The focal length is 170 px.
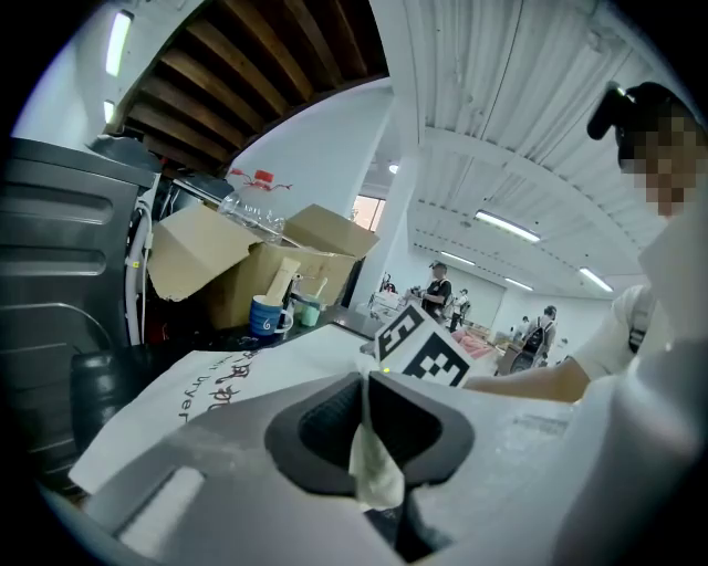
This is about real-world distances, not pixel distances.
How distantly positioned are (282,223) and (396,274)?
4.196 m

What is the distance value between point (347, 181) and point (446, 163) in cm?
168.2

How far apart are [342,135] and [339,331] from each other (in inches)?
57.28

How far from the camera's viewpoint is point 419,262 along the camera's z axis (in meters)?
4.363

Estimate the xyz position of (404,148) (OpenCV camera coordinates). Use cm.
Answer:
(51.4, -161.3, 156.8)

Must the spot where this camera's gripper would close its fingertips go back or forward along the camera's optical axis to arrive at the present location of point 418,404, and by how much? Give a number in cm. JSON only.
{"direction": "back", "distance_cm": 4.7}

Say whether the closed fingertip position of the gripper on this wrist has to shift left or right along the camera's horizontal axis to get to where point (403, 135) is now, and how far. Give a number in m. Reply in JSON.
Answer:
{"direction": "right", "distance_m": 0.447}

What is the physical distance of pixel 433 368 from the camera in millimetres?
111

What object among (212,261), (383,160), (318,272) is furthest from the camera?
(383,160)

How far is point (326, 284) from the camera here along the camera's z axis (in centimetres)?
70.6

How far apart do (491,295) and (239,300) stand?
5070mm

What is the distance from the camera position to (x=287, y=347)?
1.286ft

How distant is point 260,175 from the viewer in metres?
0.444

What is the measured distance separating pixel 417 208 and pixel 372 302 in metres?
2.681

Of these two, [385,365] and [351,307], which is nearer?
[385,365]

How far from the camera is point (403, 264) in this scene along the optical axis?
14.750 feet

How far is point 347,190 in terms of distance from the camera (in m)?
1.049

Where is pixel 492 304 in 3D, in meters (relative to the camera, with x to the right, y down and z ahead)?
(3.524, 0.445, 3.737)

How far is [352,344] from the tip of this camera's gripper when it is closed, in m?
0.474

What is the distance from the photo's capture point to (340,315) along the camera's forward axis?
2.560 feet

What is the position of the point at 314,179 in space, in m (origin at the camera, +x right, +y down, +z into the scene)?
(-0.342, -0.823, 1.116)

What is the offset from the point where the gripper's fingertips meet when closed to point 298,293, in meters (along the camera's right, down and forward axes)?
(-0.183, -0.037, 0.347)

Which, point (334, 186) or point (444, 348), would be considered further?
point (334, 186)

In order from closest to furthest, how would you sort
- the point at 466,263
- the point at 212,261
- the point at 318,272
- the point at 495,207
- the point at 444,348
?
the point at 444,348
the point at 212,261
the point at 318,272
the point at 495,207
the point at 466,263

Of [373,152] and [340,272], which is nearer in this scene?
[340,272]

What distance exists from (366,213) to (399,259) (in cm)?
152.8

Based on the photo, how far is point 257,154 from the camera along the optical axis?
131.8 centimetres
